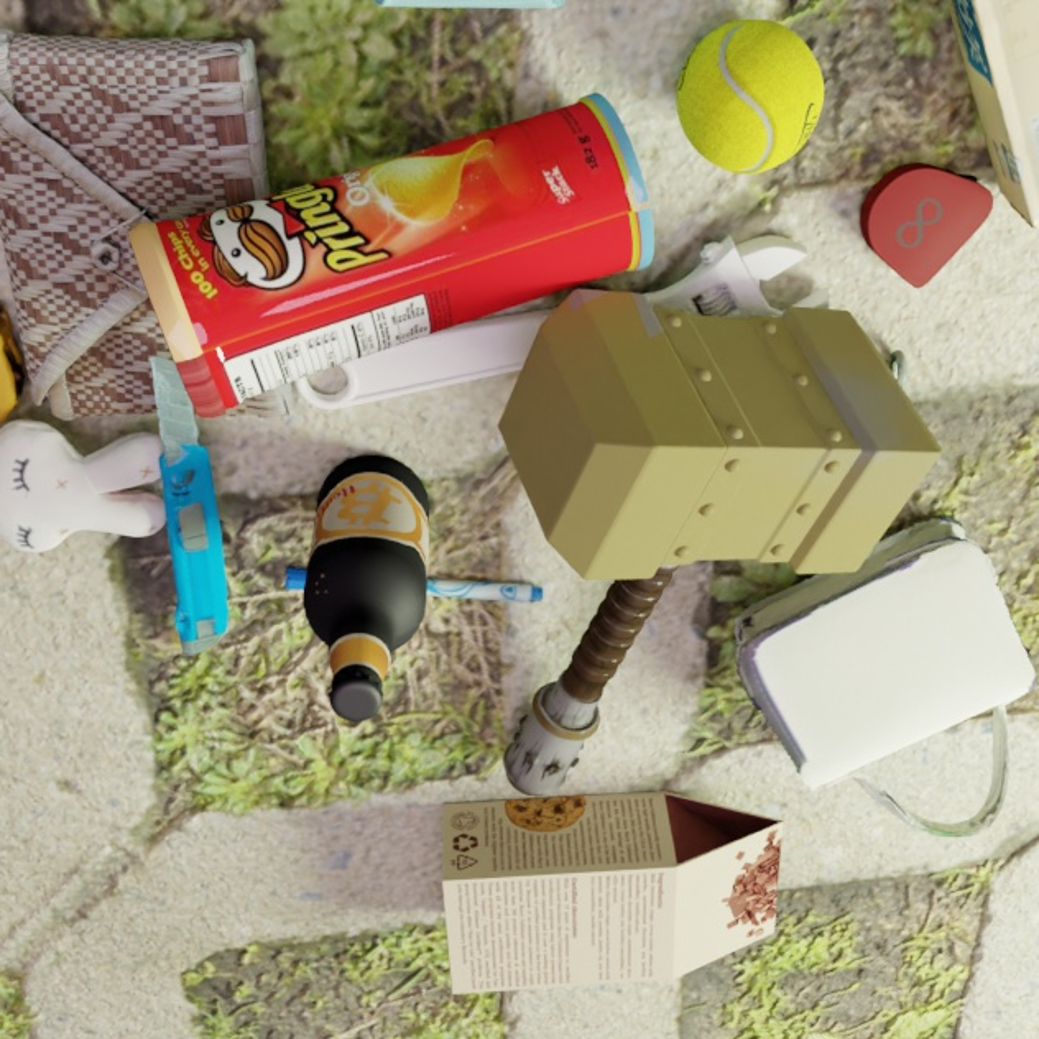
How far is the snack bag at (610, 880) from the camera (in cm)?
93.6
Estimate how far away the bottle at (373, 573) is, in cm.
73.5
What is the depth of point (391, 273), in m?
0.627
